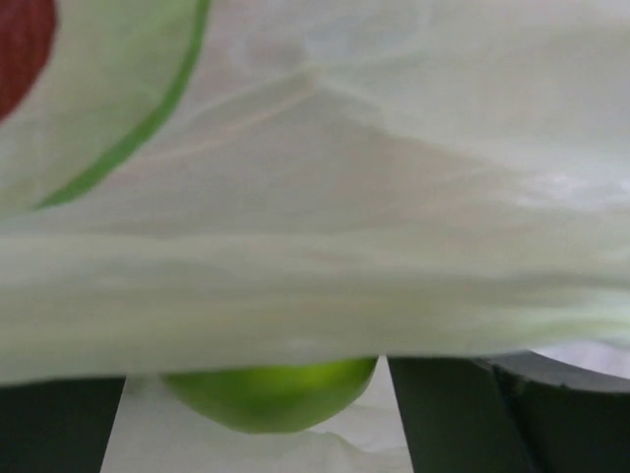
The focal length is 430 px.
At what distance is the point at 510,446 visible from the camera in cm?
6.5

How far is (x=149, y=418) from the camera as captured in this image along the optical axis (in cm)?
14.8

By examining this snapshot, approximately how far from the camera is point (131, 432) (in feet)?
0.473

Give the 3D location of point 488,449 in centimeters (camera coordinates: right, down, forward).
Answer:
(2.8, 3.5, 7.1)

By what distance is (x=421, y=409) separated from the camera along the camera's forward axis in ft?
0.334

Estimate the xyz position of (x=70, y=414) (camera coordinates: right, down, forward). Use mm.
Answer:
(-55, 40, 90)

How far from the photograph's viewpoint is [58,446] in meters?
0.085

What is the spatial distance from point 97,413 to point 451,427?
8.6cm

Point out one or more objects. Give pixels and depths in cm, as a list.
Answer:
- green round fruit (271, 392): 10.0 cm

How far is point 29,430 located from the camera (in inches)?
2.92

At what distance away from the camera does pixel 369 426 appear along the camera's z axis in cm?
20.0

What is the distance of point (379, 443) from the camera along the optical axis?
0.664ft

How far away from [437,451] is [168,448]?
0.103 metres

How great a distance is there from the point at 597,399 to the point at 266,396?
0.227ft
